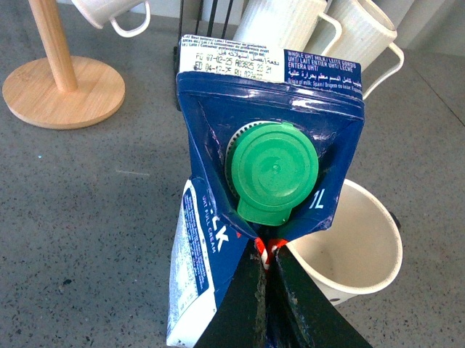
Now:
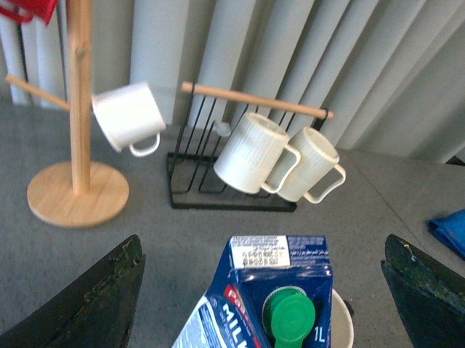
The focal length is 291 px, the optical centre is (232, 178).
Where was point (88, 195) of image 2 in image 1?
[75, 93]
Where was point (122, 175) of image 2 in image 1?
[117, 73]
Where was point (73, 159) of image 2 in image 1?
[45, 43]
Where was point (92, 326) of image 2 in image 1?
on the gripper
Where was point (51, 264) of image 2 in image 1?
[33, 169]
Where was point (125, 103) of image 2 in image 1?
out of view
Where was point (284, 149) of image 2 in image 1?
[319, 20]
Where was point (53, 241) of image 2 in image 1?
[35, 143]
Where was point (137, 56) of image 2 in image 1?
out of view
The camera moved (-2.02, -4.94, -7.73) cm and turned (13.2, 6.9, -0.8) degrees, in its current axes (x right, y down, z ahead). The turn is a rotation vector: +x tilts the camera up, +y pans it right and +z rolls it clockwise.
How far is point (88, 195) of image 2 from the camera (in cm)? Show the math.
Match in image 1: (75, 93)
Lens distortion: small
Corrected for the turn = (75, 93) rotated by (-13.2, -6.9, 0.8) degrees = (35, 156)
Disparity in x = 35 - 88 = -53 px
Pixels from centre = 35 - 232 = -197 px
Depth = (focal length * move right - pixels from centre * move ahead) / disparity = (291 * (-2.02) - (-197) * (-7.73)) / (-53) = (-587.82 - 1522.81) / (-53) = -2110.63 / (-53) = 39.8 cm
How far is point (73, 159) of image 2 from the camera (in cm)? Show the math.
Match in image 1: (45, 43)
Lens distortion: small
Corrected for the turn = (45, 43) rotated by (-13.2, -6.9, 0.8) degrees = (11, 107)
Disparity in x = 11 - 73 = -62 px
Pixels from centre = 11 - 232 = -221 px
Depth = (focal length * move right - pixels from centre * move ahead) / disparity = (291 * (-2.02) - (-221) * (-7.73)) / (-62) = (-587.82 - 1708.33) / (-62) = -2296.15 / (-62) = 37.0 cm
